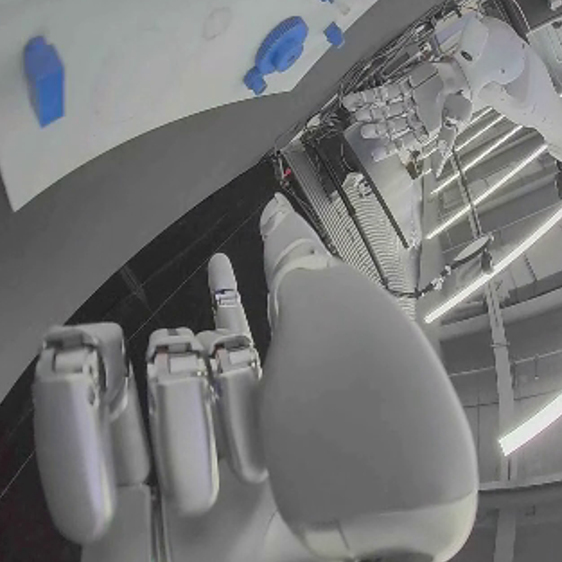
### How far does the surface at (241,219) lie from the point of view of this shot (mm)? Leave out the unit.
988

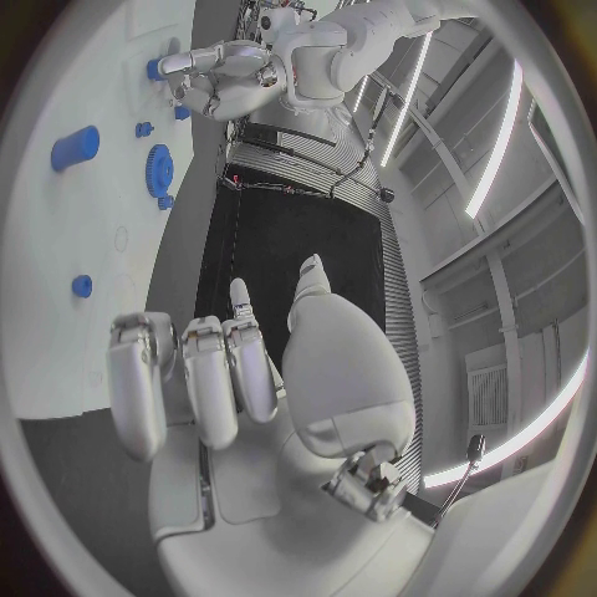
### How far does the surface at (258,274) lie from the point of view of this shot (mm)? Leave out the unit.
915

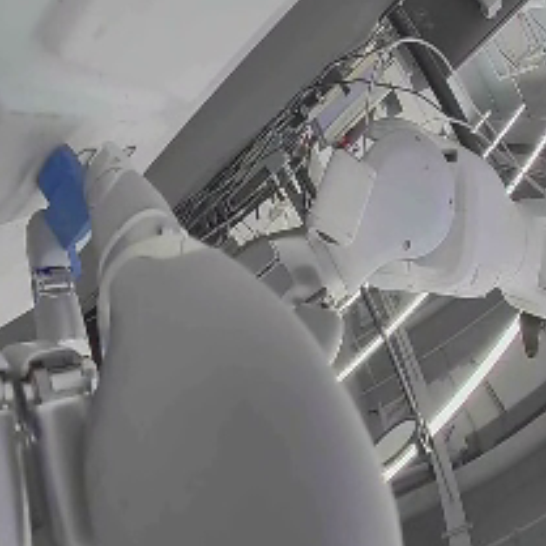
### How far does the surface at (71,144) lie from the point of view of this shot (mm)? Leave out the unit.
115

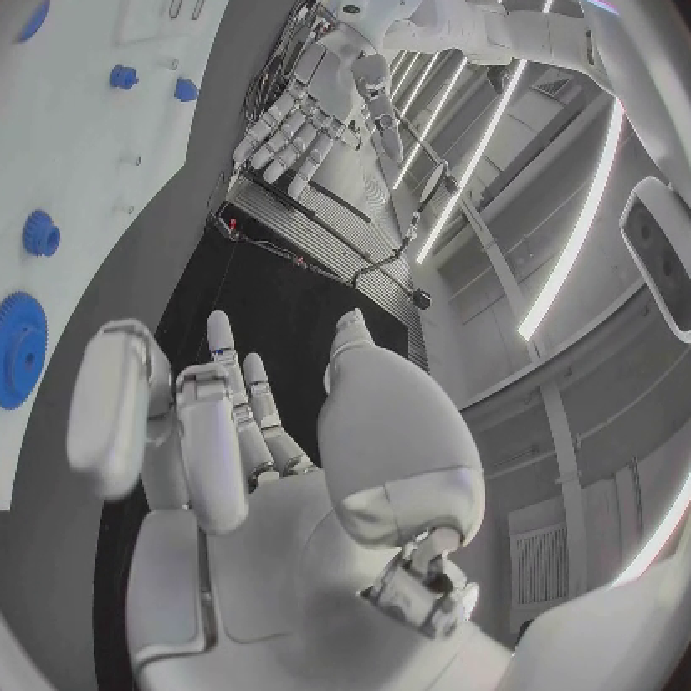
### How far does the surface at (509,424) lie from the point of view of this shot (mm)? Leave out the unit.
2033

